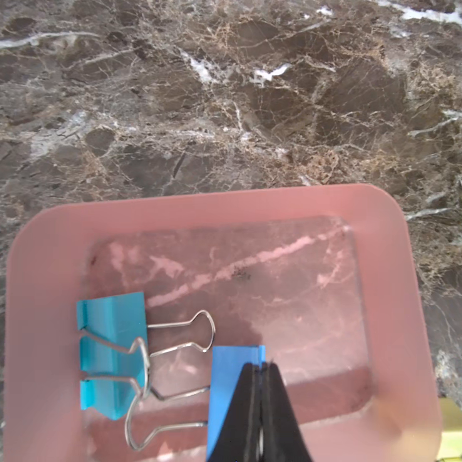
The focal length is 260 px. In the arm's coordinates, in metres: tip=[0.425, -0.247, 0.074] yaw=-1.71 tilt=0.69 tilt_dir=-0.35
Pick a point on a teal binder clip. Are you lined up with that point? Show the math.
Teal binder clip: at (112, 326)
Going straight down, the gripper lands at: (243, 343)
Error right in the image ≈ -0.065 m
Error up in the image ≈ 0.013 m
Image right, in the arm's axes = (cos(yaw), sin(yaw)) = (cos(-1.71), sin(-1.71)) = (-0.139, -0.990)
Image up, in the arm's axes = (-sin(yaw), cos(yaw)) = (0.990, -0.139)
Move = error right × image right + error up × image up = -0.065 × (-0.139, -0.990) + 0.013 × (0.990, -0.139) = (0.022, 0.063) m
New position = tip + move = (0.425, -0.247) + (0.022, 0.063) = (0.447, -0.184) m
Length of the move = √(0.022² + 0.063²) = 0.067 m
Lined up (within 0.02 m)? 0.067 ≥ 0.02, so no
